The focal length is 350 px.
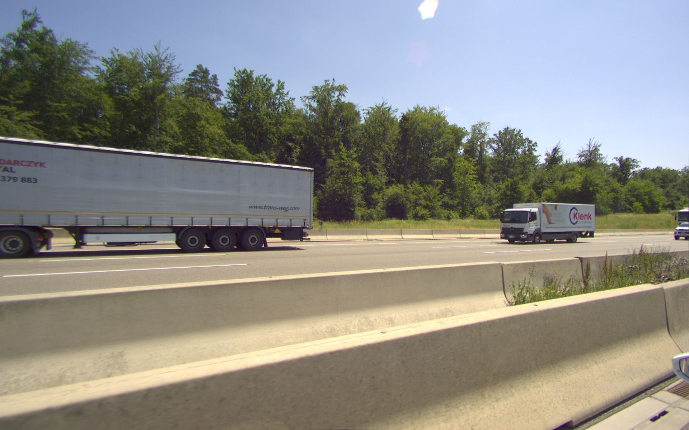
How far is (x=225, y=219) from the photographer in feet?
52.0

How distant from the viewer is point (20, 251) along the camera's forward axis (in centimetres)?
1377

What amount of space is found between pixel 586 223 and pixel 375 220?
2702 cm

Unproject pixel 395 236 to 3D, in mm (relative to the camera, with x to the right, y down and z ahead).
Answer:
(3904, 1463, 28543)

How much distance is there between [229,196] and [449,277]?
13.0m

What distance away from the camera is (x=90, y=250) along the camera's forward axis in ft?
48.2

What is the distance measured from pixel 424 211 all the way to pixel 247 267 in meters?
51.2

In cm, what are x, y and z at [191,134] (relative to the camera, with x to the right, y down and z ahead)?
(-1892, -968, 4296)

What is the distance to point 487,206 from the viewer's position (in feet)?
246

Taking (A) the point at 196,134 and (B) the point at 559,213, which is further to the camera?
(A) the point at 196,134

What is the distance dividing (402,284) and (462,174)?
66840mm

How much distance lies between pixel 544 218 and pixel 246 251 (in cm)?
2210

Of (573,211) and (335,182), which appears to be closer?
(335,182)

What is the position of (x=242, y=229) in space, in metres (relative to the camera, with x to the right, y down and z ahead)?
(-4.99, 0.55, 16.85)

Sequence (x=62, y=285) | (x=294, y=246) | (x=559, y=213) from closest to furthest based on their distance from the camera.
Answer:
(x=62, y=285), (x=294, y=246), (x=559, y=213)

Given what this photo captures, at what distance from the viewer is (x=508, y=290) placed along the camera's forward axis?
18.2 ft

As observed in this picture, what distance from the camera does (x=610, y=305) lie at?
3.35m

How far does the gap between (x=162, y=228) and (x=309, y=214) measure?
6694 mm

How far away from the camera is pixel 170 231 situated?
48.4 feet

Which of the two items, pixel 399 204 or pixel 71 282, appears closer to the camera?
pixel 71 282

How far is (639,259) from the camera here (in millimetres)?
6758

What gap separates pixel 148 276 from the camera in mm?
8579

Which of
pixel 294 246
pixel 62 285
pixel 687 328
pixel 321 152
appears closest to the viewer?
pixel 687 328
